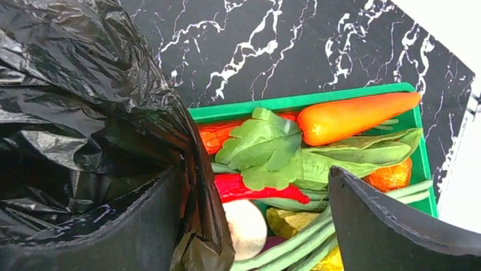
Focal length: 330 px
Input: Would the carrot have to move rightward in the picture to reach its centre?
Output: no
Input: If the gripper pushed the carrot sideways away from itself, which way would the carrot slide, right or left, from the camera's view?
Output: right
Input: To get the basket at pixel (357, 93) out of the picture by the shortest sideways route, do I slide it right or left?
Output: right
